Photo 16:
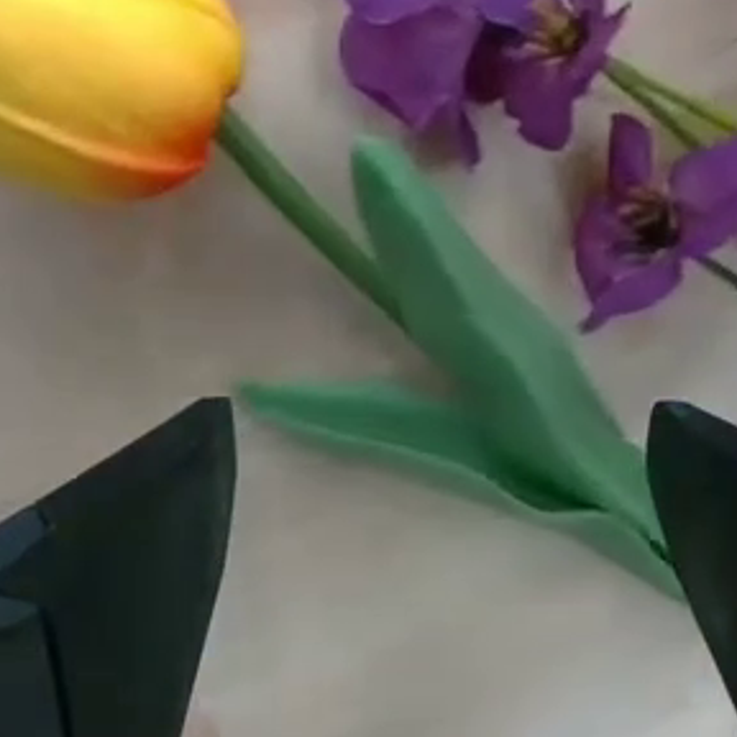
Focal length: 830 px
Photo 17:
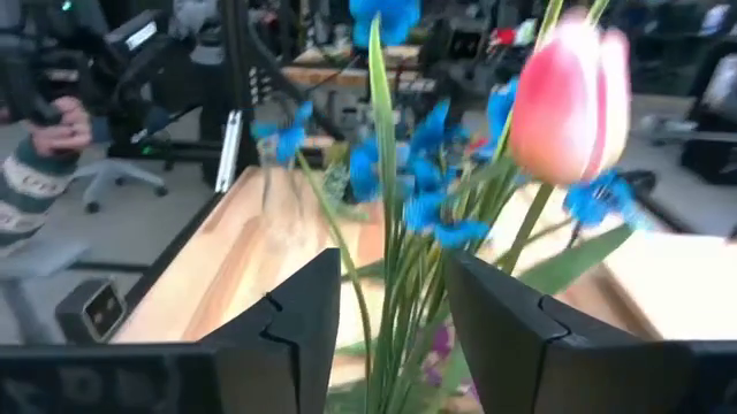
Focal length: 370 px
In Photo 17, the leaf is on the right.
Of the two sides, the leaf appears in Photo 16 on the right.
